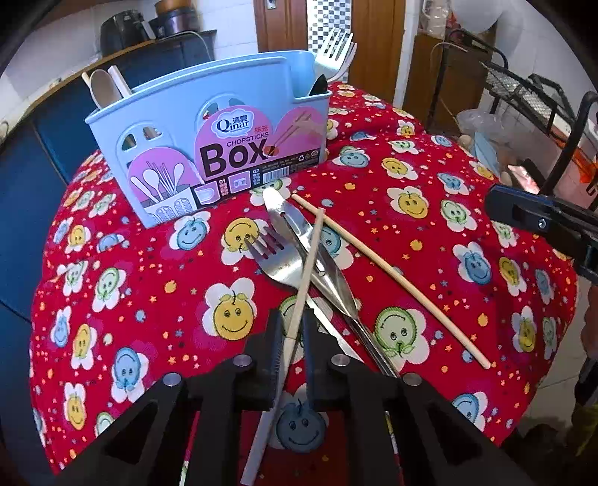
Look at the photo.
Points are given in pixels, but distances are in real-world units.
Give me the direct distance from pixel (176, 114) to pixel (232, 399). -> 16 cm
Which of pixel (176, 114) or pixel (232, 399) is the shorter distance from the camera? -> pixel (232, 399)
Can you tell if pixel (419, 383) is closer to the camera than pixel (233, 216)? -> yes
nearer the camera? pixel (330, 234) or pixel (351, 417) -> pixel (351, 417)
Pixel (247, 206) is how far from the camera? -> 18 cm
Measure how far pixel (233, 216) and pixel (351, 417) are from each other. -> 15 cm
